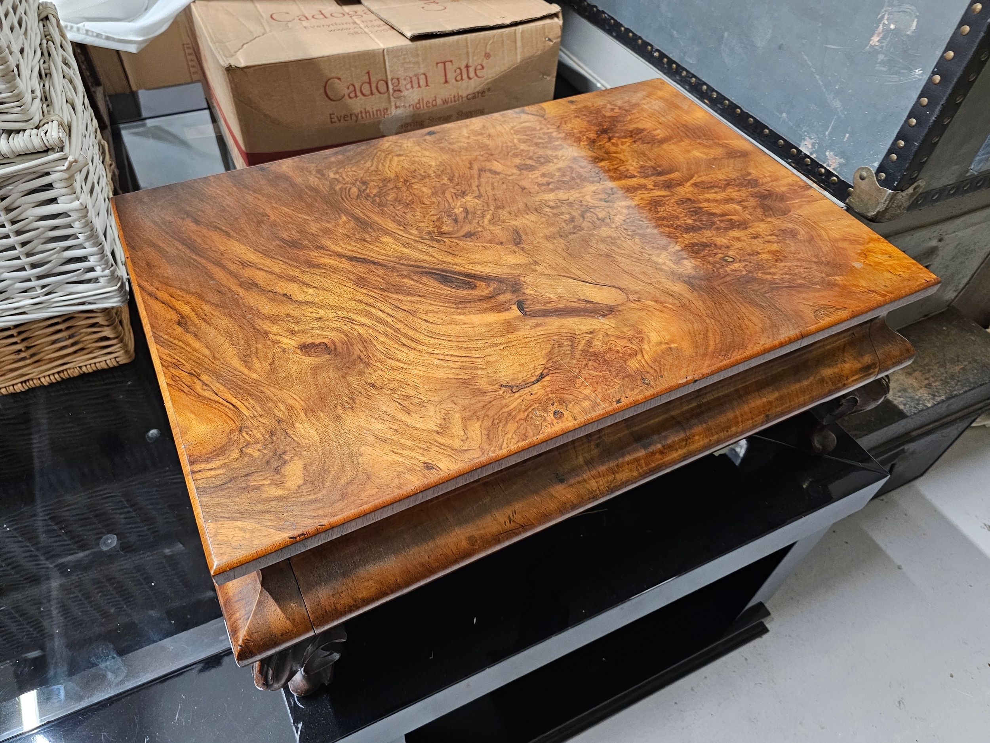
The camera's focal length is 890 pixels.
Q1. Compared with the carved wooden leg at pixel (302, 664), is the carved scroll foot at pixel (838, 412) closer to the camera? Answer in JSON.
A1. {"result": false}

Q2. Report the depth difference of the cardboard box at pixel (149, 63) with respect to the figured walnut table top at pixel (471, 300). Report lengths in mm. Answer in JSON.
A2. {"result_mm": 496}

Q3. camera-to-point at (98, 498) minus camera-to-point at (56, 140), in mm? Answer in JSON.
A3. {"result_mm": 157}

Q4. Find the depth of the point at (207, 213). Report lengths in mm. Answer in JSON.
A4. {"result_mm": 842}

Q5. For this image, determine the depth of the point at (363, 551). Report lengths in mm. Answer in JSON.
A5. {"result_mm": 725}

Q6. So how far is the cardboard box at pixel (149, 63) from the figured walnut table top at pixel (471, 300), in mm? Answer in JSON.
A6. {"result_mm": 786}

